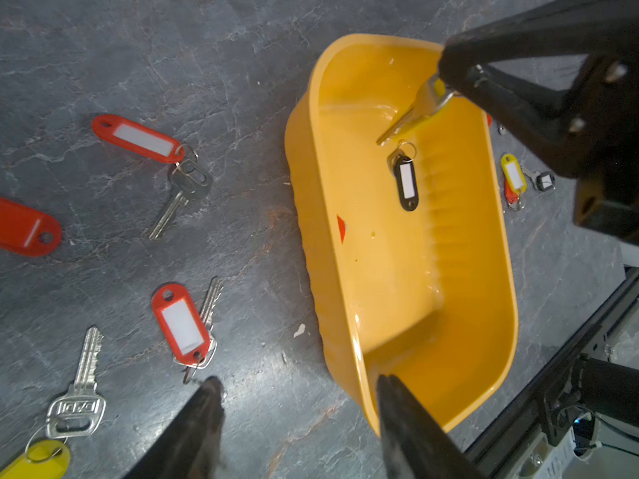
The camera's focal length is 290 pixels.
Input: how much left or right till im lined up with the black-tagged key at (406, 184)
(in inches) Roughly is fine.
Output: 4 in to the right
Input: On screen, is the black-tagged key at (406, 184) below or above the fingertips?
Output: above
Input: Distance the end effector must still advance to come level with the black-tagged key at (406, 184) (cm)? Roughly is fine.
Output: about 19 cm
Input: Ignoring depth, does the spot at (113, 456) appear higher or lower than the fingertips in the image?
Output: lower
